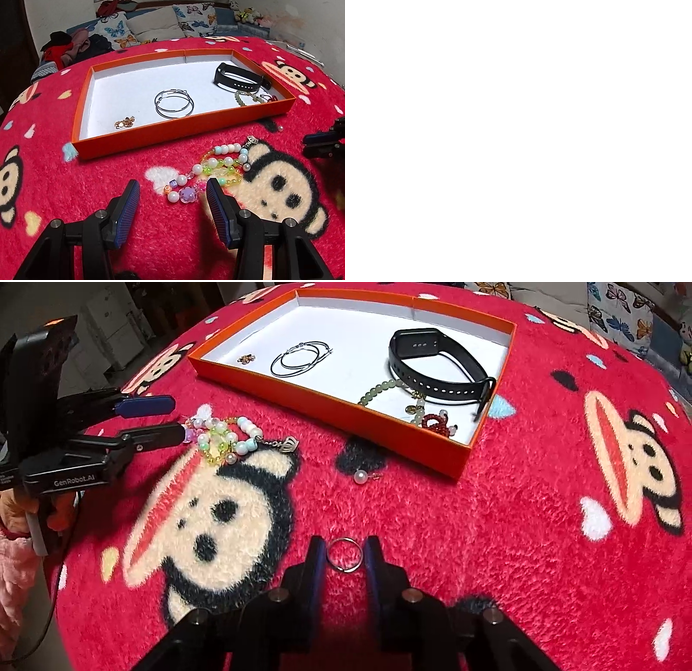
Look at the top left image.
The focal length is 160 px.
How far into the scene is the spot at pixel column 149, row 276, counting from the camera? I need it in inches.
Around 3.6 inches
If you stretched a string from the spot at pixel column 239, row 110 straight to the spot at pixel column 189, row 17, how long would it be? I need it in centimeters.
Around 190.4 centimeters
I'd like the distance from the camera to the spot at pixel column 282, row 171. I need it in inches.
Around 5.7 inches
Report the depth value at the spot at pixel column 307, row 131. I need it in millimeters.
Around 189 millimeters
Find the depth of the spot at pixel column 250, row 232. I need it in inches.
Around 2.4 inches
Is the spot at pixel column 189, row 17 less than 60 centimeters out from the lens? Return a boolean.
False
